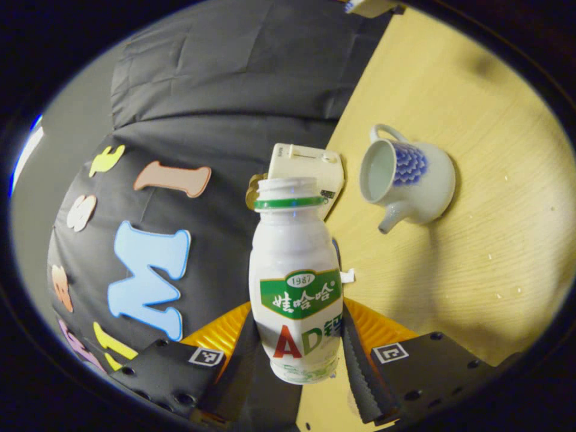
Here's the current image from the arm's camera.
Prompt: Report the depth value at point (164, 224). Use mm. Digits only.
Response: 497

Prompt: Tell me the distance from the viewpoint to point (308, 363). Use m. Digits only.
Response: 0.094

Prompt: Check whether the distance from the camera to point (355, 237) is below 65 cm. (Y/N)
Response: Y.

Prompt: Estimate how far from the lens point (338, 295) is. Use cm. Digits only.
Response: 10.0

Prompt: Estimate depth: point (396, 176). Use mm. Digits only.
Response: 106

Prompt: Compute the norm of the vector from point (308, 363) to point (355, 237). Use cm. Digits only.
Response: 26.1

